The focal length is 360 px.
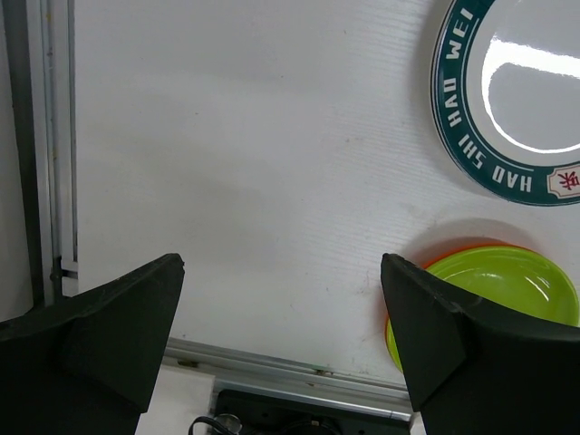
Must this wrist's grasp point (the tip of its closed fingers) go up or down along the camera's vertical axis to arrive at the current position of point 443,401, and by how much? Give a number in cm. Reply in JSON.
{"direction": "down", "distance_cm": 2.8}

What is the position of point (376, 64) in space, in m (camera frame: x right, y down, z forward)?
(0.056, -0.106, 0.236)

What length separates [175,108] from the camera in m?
0.252

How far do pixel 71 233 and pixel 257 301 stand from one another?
0.171m

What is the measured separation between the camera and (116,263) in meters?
0.300

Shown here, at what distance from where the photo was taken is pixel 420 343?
101 millimetres

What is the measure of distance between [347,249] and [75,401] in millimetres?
231

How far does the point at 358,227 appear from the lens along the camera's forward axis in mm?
281

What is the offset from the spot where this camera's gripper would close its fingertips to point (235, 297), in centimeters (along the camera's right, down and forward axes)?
(-4.4, 4.9, 15.9)

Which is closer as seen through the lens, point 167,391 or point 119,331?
point 119,331

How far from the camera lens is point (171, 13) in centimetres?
22.9

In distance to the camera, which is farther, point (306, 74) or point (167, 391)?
point (167, 391)

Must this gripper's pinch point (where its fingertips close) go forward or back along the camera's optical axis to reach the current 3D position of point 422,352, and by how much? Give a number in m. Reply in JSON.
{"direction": "back", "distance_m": 0.050}

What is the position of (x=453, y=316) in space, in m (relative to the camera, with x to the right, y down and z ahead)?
(0.037, 0.021, 0.080)

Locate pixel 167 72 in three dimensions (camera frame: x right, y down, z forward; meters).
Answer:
(-0.086, -0.104, 0.243)

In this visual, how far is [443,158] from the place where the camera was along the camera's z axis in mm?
258

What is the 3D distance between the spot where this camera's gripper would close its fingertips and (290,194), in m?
0.129

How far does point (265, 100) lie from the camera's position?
0.247 m

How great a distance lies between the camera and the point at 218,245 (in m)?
0.290

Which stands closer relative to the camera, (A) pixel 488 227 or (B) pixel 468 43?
(B) pixel 468 43

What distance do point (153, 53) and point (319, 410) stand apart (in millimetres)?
347

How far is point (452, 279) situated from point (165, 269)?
23.9 cm

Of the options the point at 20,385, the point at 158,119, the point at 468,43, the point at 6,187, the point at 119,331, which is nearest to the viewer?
the point at 20,385

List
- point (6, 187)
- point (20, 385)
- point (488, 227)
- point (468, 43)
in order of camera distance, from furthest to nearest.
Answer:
point (6, 187) > point (488, 227) > point (468, 43) > point (20, 385)

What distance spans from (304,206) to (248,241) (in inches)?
2.15

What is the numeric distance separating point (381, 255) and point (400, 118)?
108 mm

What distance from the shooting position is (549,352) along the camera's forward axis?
5.0 cm
